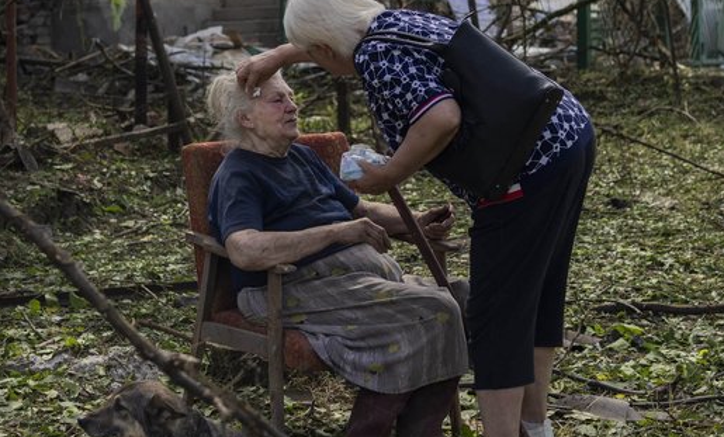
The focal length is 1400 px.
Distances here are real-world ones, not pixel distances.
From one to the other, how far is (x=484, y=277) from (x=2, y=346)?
9.34 ft

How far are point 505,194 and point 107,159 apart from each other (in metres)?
6.78

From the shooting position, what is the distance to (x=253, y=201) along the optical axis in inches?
181

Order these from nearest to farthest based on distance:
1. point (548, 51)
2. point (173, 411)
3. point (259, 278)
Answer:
point (173, 411) → point (259, 278) → point (548, 51)

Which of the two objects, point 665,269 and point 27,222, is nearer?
point 27,222

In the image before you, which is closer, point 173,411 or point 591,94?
point 173,411

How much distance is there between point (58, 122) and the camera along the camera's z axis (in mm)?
12171

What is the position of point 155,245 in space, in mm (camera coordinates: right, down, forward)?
(-1230, 158, 8327)

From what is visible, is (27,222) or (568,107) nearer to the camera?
(27,222)

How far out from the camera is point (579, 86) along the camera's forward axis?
15.1 metres

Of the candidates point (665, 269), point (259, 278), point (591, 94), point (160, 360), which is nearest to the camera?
point (160, 360)

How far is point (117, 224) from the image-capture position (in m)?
8.89

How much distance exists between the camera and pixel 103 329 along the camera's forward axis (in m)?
6.49

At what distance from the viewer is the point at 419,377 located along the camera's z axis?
14.7ft

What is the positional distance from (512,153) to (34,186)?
564cm

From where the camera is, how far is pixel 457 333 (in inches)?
177

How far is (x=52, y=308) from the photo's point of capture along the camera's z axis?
687cm

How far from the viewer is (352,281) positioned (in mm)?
4644

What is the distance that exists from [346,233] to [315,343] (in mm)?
387

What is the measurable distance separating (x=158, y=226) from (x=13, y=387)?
10.7ft

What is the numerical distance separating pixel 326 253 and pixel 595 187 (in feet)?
19.5

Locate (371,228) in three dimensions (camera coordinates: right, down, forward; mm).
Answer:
(30, 30, 4457)

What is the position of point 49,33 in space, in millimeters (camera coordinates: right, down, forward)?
(-3951, -2345, 17503)
